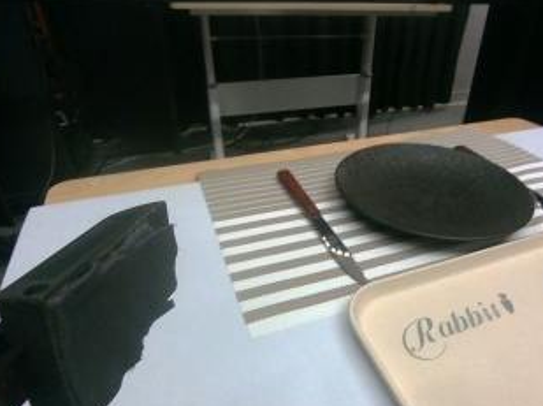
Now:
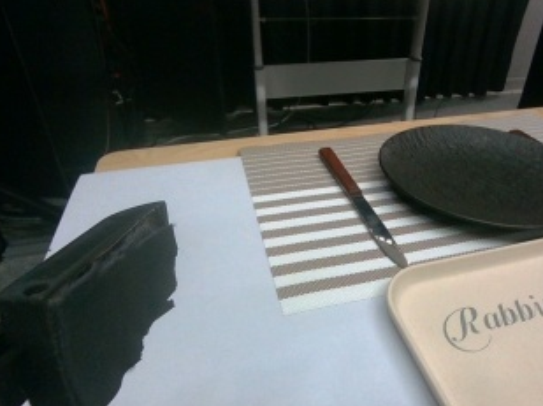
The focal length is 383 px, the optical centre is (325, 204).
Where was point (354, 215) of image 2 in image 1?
[313, 235]
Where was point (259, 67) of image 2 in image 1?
[212, 86]
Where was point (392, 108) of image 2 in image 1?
[346, 121]
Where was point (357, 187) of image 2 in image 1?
[316, 207]
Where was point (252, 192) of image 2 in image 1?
[213, 217]
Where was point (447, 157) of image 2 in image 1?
[399, 174]
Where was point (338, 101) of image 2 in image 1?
[292, 116]
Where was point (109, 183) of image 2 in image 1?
[62, 215]
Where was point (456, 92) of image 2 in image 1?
[405, 105]
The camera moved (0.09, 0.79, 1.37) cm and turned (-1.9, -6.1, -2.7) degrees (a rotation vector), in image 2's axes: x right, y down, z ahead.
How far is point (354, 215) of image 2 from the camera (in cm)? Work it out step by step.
Same point in image 1: (313, 235)
Lens distortion: small
With the camera's turn undone = (313, 235) rotated by (1.9, 6.1, 2.7) degrees = (353, 223)
Parallax in y = 223 - 215 = 8 px, too small to triangulate
Depth by eye ≈ 34.6 cm
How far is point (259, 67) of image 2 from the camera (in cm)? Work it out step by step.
Same point in image 1: (212, 86)
Lens distortion: small
With the camera's turn undone = (212, 86) rotated by (1.9, 6.1, 2.7) degrees = (260, 71)
Parallax in y = 71 - 67 = 4 px, too small to triangulate
Depth by eye ≈ 165.1 cm
